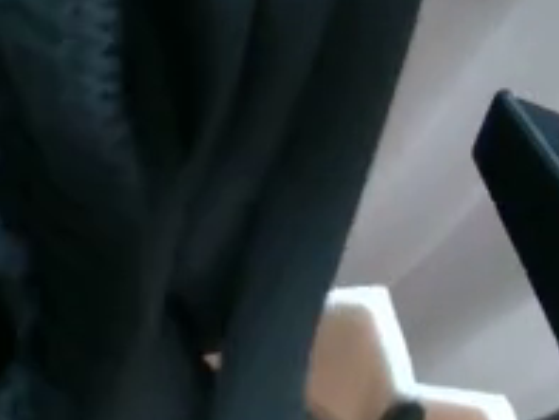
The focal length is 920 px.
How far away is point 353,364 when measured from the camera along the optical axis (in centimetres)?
132.6

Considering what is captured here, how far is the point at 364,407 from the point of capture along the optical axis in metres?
1.304

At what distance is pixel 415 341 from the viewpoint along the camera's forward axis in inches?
51.03

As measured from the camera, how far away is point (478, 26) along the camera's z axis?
838 millimetres

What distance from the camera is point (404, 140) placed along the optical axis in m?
0.982

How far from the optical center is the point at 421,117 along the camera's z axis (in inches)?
37.20

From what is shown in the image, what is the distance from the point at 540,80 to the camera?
34.80 inches
